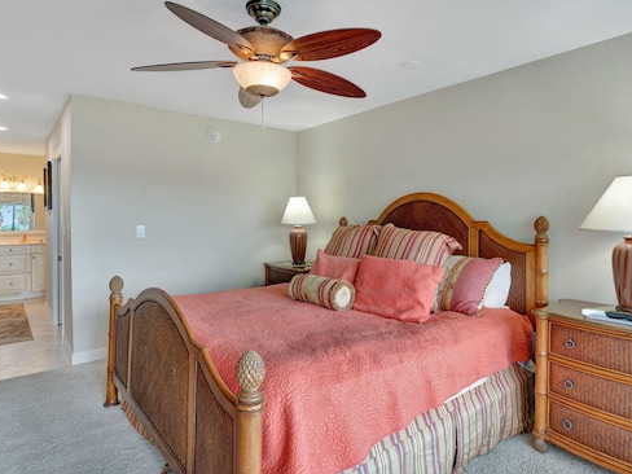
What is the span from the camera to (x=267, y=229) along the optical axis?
15.4 feet

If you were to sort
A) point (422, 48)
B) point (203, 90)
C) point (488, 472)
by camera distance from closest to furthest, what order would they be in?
point (488, 472) < point (422, 48) < point (203, 90)

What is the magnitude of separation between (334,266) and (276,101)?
5.57 ft

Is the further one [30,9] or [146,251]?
[146,251]

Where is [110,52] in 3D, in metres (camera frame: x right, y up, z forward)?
(-1.31, 1.18, 2.54)

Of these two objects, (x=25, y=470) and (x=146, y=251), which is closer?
(x=25, y=470)

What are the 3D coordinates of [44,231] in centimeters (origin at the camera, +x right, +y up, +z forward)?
(-468, 10, 697)

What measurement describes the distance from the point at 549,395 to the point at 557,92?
6.23ft

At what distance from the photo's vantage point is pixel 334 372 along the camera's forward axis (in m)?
1.55

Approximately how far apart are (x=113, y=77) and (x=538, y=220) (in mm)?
3217

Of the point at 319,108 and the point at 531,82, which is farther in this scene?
the point at 319,108

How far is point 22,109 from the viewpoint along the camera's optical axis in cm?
395

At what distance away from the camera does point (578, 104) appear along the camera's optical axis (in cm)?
240

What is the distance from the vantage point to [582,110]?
2.39m

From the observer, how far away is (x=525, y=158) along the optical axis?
269cm

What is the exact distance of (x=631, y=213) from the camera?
1.88 metres

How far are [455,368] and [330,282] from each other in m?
0.95

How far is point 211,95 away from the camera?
343 centimetres

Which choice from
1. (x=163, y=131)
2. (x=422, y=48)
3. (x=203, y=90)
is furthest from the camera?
(x=163, y=131)

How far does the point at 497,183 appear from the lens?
285cm

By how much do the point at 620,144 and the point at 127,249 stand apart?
3947 millimetres

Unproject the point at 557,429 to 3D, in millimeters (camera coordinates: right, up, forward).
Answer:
(1345, -1070, 2123)

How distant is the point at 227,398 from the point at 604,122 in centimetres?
258
